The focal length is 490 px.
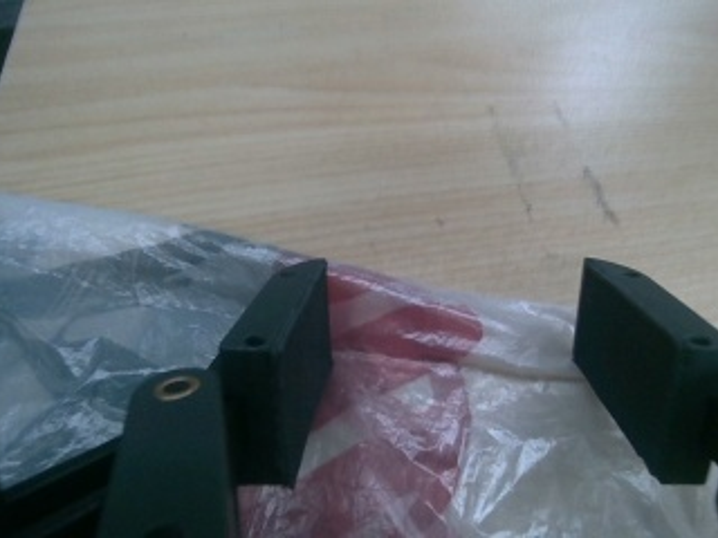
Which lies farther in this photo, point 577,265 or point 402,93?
point 402,93

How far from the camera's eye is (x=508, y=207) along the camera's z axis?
0.131 metres

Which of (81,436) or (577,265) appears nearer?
(81,436)

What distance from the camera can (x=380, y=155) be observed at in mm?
143

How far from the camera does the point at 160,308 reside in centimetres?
10.1

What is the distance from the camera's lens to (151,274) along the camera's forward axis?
0.104m

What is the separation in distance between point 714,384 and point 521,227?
69 millimetres

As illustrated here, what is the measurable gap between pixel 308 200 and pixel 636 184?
0.093 metres

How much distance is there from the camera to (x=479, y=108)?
15.1 cm

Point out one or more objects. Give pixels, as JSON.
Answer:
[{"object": "crumpled clear plastic bag", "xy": [63, 337]}]

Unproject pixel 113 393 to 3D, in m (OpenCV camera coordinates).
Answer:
(-0.044, 0.022, 0.092)

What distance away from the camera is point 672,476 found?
0.069 meters

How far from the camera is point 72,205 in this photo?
4.59 inches

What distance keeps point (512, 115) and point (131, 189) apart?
11.3 centimetres

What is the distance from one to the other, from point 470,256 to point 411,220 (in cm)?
1.9

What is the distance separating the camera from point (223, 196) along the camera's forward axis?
137mm

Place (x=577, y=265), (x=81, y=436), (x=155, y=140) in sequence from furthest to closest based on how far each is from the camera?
(x=155, y=140)
(x=577, y=265)
(x=81, y=436)

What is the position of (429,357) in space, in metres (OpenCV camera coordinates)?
(0.014, 0.017, 0.095)
